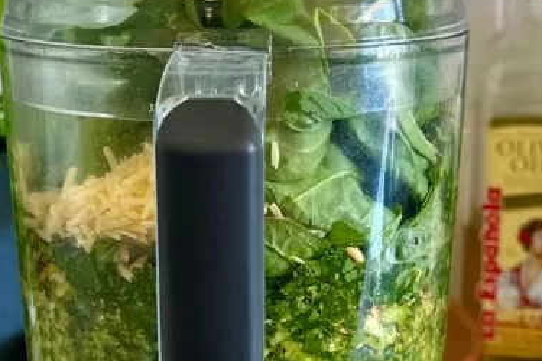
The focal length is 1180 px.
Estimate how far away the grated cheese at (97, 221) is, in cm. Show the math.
Endpoints: (131, 155), (130, 280)
True size: about 4.8 cm
Size in the image = sqrt((131 - 130)^2 + (280 - 155)^2) = 125 px
Distance = focal length * true size / size in the image = 1180 * 4.8 / 125 = 45.3 cm
